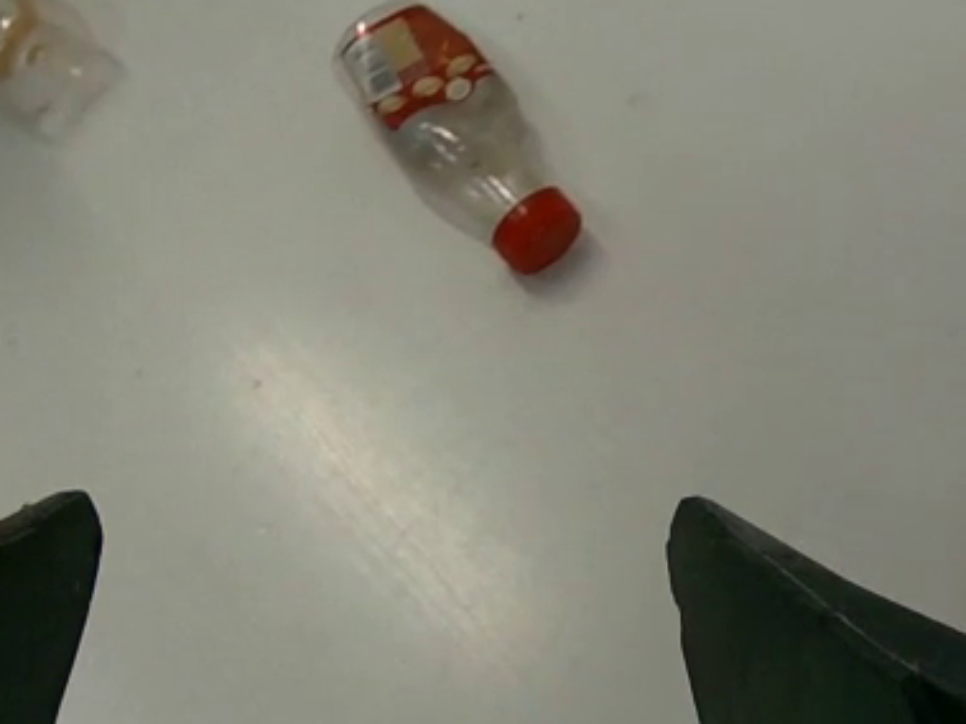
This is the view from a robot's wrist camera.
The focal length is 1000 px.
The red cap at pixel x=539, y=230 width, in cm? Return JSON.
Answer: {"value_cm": 3.7}
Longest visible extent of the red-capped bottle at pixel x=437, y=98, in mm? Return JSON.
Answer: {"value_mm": 149}
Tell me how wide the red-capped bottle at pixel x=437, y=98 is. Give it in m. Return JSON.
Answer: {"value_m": 0.059}
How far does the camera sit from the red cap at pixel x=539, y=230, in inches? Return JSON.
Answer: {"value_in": 17.3}
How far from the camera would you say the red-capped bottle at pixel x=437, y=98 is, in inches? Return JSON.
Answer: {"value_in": 18.3}
